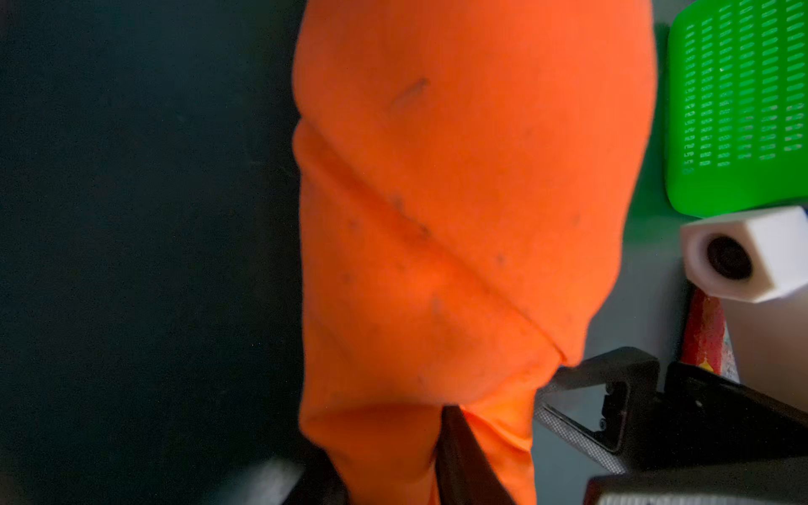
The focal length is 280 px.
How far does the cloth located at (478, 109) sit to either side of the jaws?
Right 15 mm
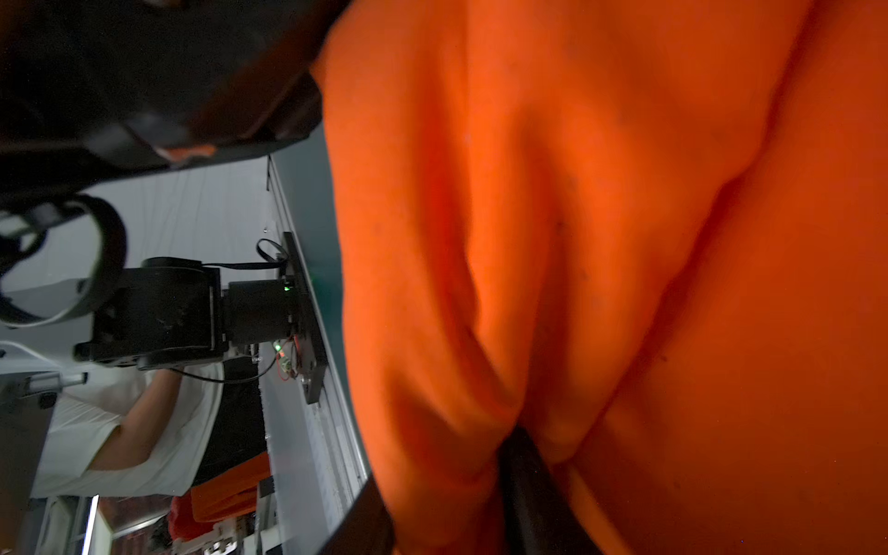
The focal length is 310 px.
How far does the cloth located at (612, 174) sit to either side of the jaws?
Right 27 mm
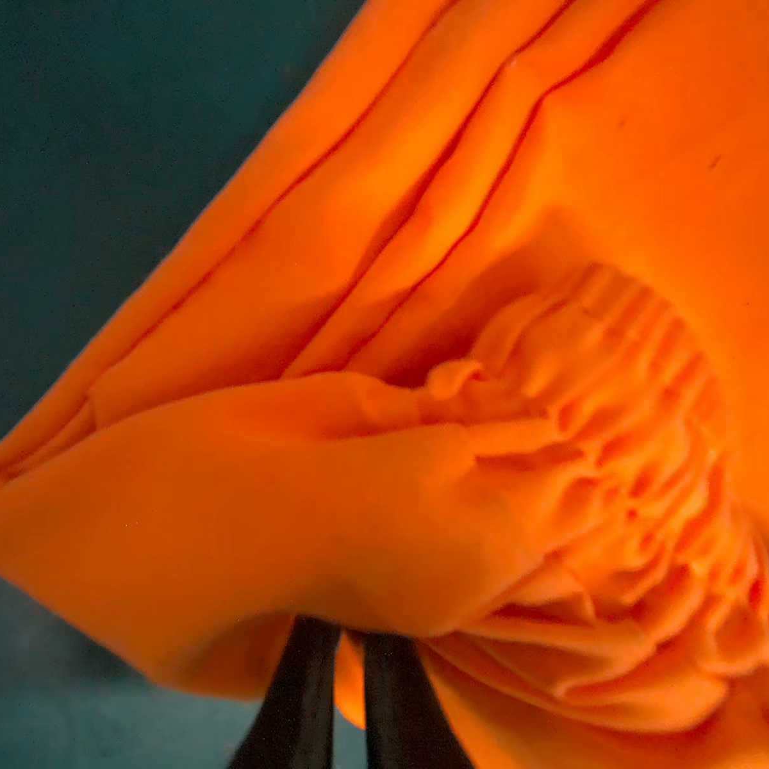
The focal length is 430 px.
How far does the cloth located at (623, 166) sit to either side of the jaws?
Right 60 mm
